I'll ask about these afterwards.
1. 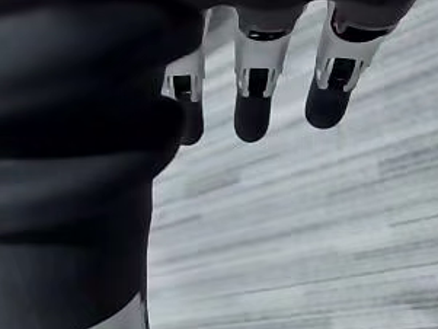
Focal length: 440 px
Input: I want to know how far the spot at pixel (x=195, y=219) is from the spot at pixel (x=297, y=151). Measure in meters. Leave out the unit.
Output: 0.216
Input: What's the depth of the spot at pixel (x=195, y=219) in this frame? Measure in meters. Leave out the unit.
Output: 0.797
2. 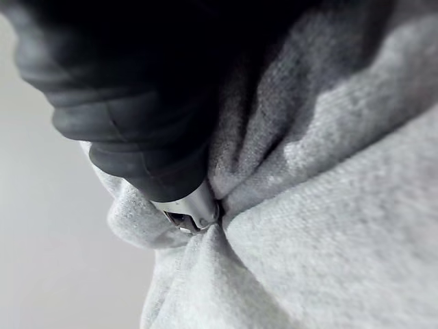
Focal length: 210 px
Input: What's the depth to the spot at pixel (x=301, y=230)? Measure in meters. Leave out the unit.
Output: 0.060
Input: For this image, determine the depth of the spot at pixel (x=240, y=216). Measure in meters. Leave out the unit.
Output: 0.074
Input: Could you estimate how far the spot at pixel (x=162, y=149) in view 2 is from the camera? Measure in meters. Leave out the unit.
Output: 0.064
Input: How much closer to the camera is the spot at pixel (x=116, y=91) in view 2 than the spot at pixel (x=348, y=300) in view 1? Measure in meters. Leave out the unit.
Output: 0.553
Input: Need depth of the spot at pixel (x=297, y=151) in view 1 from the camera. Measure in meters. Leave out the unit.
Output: 0.739
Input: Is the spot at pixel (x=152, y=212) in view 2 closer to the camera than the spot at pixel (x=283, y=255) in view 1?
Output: Yes
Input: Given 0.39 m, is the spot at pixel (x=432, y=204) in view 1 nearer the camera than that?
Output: No
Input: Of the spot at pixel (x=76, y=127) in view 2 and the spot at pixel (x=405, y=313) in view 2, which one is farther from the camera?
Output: spot at pixel (x=76, y=127) in view 2
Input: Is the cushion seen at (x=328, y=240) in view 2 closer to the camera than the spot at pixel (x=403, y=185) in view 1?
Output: Yes
